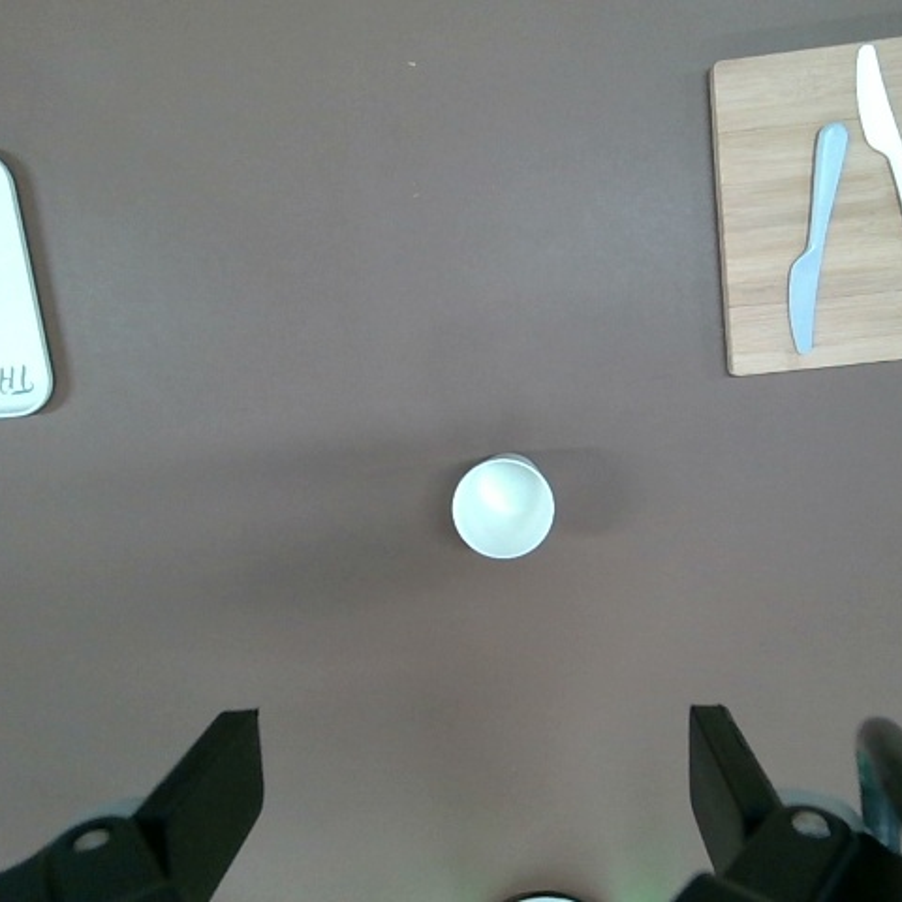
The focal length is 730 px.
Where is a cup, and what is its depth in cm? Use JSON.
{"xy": [504, 506], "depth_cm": 56.1}
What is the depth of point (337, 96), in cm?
57.2
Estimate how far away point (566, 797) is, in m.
0.672
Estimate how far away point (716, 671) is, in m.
0.644
